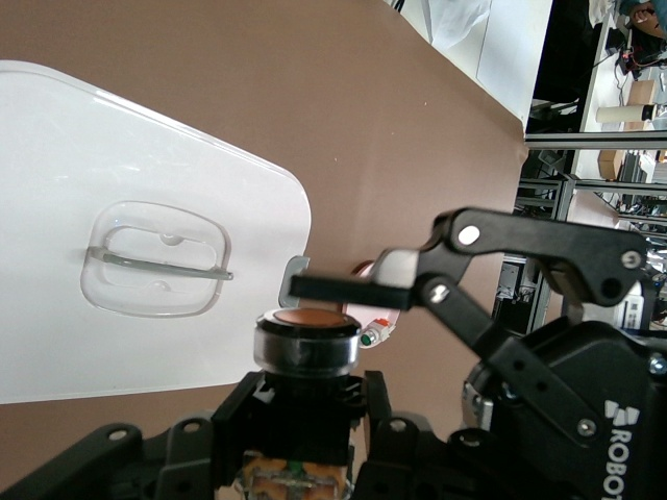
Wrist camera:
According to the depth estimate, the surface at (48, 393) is 302 millimeters from the camera.
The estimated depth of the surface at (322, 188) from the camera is 674 millimeters.
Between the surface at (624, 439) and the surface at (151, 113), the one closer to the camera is the surface at (624, 439).
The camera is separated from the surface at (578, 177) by 1803 millimeters.
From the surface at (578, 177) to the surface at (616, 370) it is 2004 millimeters.
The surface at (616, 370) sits 114 millimeters from the camera.
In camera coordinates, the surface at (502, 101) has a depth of 1092 millimeters.
